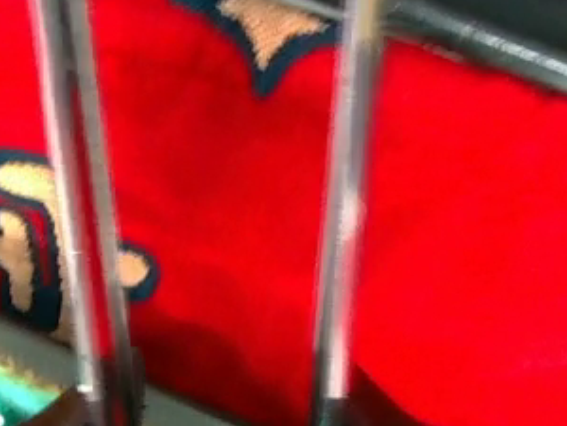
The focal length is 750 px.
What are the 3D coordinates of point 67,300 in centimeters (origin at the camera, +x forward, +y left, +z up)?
(18.2, 5.4, -2.2)

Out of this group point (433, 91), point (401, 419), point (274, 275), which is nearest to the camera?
point (401, 419)

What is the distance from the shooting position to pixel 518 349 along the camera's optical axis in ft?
0.531

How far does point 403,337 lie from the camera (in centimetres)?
16.6

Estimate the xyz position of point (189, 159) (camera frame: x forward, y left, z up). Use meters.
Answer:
(0.159, 0.020, 0.011)

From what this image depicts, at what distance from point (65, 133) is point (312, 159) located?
51mm

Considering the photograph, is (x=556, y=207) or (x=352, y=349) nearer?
(x=556, y=207)

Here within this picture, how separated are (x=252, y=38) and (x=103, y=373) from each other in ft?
0.228

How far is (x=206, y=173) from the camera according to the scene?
16.0 centimetres

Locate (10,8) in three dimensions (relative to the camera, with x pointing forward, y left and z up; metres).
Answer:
(0.150, 0.055, 0.041)

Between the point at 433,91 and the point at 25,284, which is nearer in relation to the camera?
the point at 433,91

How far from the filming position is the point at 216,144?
0.156 m

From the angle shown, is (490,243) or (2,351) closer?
(490,243)

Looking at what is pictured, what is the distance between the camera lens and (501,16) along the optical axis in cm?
13.7

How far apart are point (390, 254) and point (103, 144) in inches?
2.56

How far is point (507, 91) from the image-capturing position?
0.466 ft

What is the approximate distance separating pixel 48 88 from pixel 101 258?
1.55 inches

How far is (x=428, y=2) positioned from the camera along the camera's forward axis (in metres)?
0.136

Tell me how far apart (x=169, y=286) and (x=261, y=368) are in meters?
0.030

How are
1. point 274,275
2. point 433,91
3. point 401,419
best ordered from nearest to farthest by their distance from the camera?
point 401,419 → point 433,91 → point 274,275

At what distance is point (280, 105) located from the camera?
0.151 metres

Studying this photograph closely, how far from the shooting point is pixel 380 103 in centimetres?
14.7

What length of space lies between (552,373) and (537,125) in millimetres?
56
